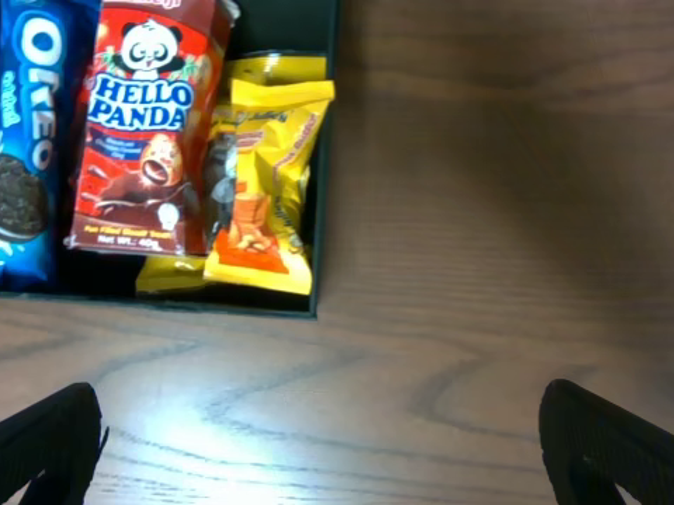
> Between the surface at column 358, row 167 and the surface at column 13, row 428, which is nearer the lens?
The surface at column 13, row 428 is closest.
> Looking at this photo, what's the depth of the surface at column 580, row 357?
I'd say 0.324 m.
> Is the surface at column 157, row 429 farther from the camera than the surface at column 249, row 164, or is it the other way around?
The surface at column 157, row 429 is deeper.
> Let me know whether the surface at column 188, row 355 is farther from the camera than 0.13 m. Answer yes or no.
Yes.
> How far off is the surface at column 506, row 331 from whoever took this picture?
That's 0.322 m.
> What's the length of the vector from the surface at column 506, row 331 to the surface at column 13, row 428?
My estimate is 0.304 m.
